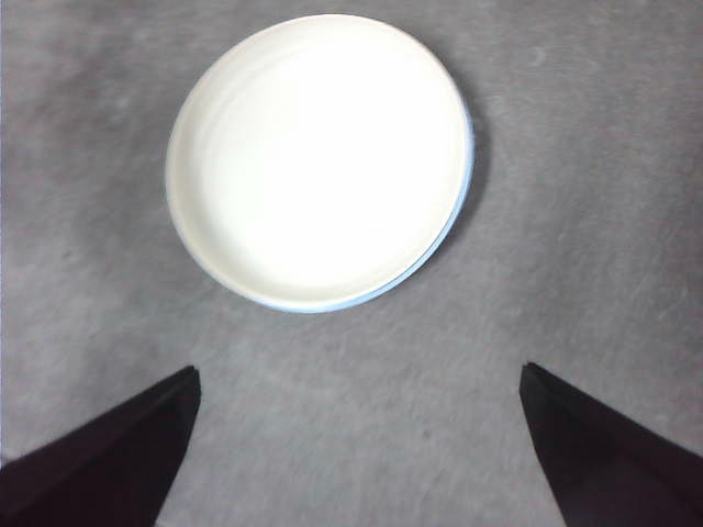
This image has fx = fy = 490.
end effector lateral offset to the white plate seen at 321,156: left 1.1 in
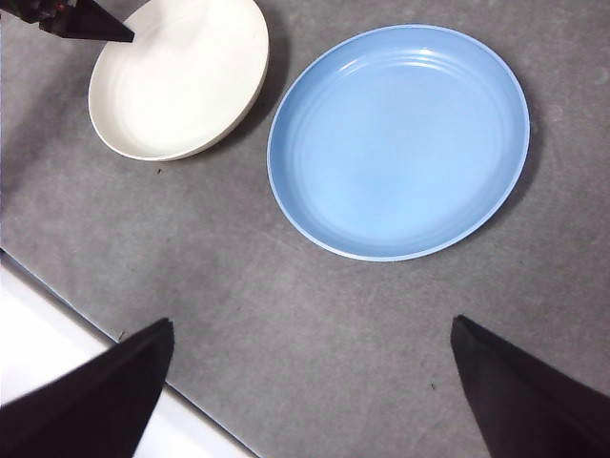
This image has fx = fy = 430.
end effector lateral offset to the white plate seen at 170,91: left 5.7 in
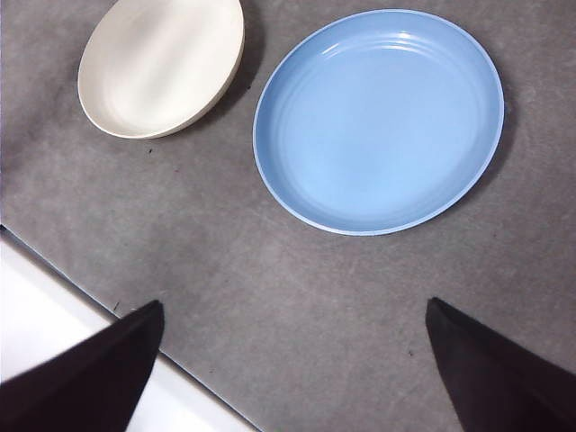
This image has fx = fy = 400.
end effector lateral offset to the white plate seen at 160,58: left 5.8 in
